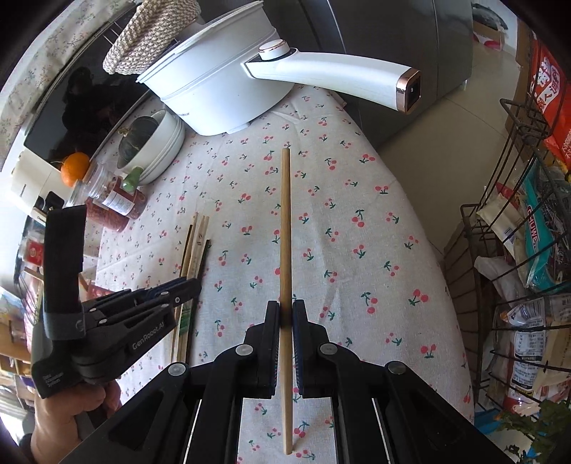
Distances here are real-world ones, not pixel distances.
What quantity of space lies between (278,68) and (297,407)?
33.2 centimetres

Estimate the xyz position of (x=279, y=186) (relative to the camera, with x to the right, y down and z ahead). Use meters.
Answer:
(-0.009, -0.073, 0.244)

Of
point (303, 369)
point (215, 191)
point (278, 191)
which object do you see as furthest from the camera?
point (215, 191)

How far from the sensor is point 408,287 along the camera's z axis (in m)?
0.156

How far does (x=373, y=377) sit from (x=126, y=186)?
1.355ft

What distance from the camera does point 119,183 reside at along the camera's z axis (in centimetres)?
29.2

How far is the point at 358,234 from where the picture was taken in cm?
19.0

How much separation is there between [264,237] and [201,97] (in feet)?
0.719

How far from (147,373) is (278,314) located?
26.9cm

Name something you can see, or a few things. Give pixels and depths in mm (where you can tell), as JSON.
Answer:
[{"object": "single long wooden chopstick", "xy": [285, 221], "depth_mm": 138}, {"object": "wire rack", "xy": [517, 250]}]

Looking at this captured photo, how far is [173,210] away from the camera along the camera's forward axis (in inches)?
12.12

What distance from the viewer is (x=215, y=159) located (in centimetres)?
30.9

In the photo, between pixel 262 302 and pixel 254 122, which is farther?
pixel 254 122

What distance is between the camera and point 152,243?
305mm

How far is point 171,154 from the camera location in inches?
13.45

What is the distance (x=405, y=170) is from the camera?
1.669ft

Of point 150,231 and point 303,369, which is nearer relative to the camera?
point 303,369

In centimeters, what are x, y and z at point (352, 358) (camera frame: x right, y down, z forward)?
(2.3, 3.8, 6.8)
